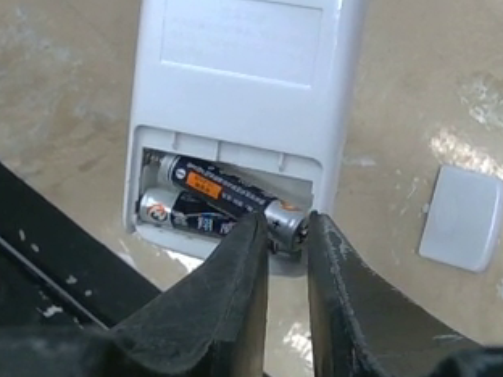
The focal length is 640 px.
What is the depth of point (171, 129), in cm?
15.4
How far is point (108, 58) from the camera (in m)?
0.37
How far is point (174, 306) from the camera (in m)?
0.09
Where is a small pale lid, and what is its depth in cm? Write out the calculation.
Pixel: (466, 207)
Endpoints: (453, 265), (476, 173)
Span in pixels = √((476 − 453)² + (265 − 173)²) = 95 px
Real span ≈ 4.8 cm
Depth = focal length × real span ÷ span in pixels = 640 × 4.8 ÷ 95 = 32.3 cm
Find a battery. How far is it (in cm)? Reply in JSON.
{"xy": [191, 174], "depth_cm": 15.6}
